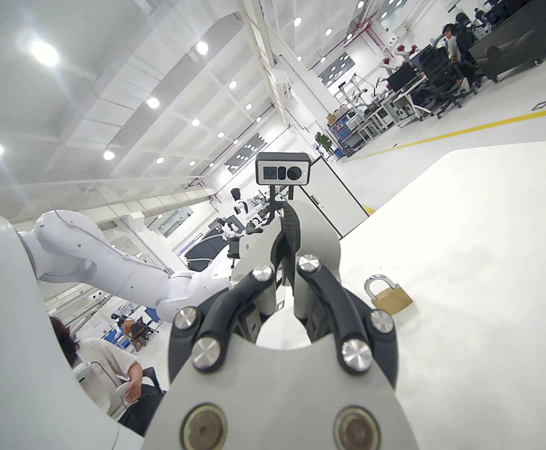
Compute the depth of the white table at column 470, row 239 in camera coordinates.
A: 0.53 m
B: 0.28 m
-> B
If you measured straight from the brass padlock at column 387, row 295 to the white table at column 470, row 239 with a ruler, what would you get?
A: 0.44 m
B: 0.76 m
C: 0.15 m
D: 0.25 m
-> C
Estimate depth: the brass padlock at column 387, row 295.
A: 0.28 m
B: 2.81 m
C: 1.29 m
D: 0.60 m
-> A
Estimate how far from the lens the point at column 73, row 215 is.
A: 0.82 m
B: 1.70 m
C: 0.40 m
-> C
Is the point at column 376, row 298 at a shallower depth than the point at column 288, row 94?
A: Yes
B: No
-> A
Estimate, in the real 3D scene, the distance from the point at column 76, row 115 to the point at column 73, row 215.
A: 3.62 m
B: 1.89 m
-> A
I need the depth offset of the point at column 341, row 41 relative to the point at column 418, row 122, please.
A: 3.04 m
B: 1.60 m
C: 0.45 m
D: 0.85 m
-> B
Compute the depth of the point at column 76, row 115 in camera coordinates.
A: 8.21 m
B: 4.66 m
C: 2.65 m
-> C
